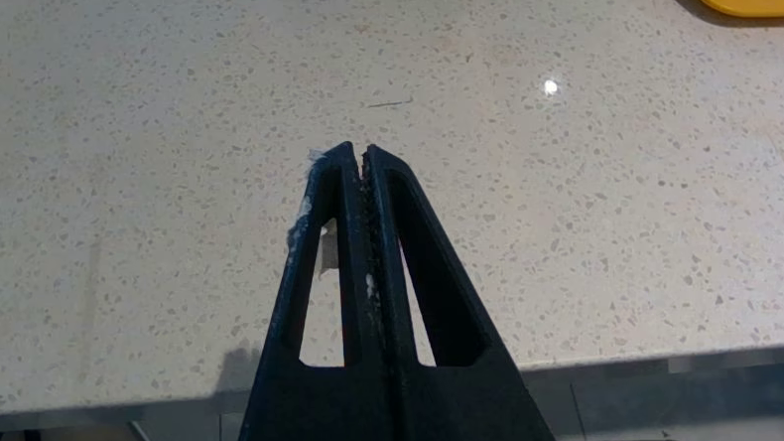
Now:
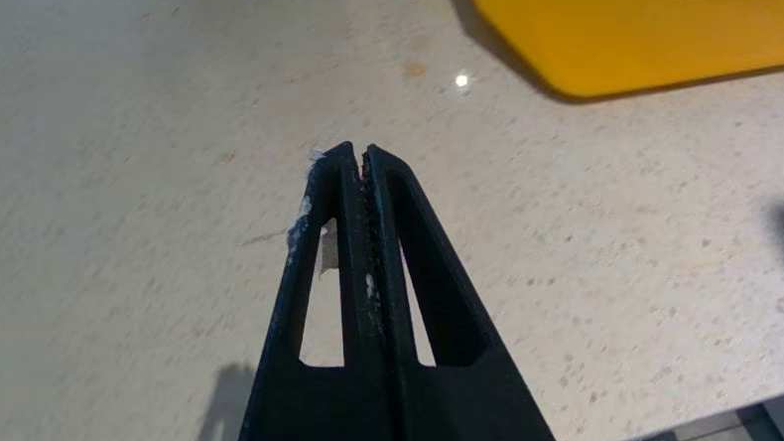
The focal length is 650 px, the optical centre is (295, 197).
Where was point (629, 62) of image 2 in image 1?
out of view
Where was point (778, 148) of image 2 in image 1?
out of view
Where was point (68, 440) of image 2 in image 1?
[180, 253]
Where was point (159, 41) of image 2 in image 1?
out of view
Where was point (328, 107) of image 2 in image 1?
out of view
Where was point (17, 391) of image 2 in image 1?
[135, 204]
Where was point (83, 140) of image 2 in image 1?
out of view
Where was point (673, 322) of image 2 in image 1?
out of view
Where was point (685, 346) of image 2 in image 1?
out of view
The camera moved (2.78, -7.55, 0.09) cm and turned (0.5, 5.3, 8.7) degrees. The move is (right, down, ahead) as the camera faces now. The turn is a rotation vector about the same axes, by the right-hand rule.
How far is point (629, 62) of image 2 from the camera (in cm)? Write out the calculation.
Match in image 1: out of view, so can't triangulate
Depth by eye ≈ 41.7 cm
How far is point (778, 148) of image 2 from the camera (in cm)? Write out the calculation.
Match in image 1: out of view, so can't triangulate
Depth by eye ≈ 38.3 cm
